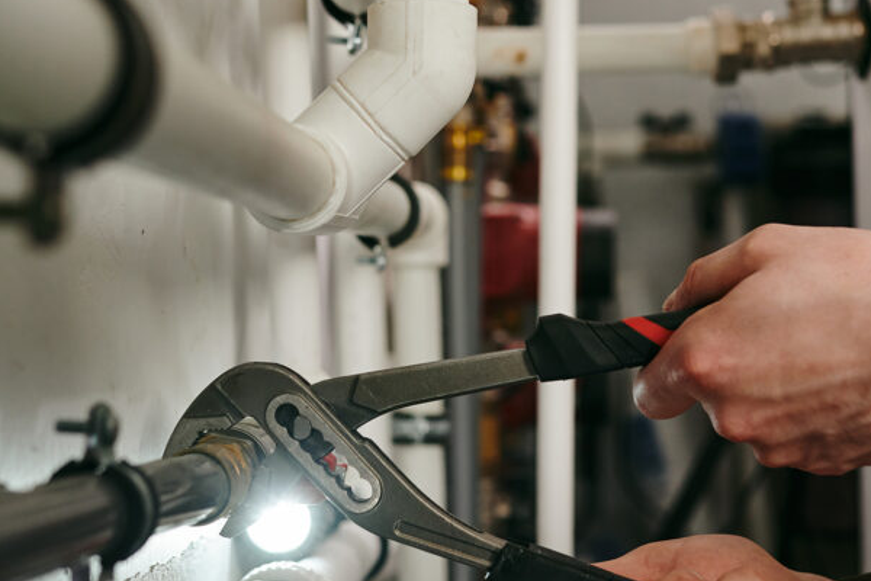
> Is the white pvc pipe located at column 426, row 469 located more distant from the camera compared to the horizontal white pipe located at column 601, row 47?
1) No
2) Yes
1) No
> is the metal pipe in background located at column 463, row 343 further away than 0.4 m from cam
1) No
2) Yes
2) Yes
> If I'm looking through this camera, how far away is the point at column 868, row 427?
1) 0.220 m
2) 0.411 m
2) 0.411 m
> Check if the point at column 648, row 55 is closer to camera than the point at column 828, row 339.
1) No
2) Yes
1) No
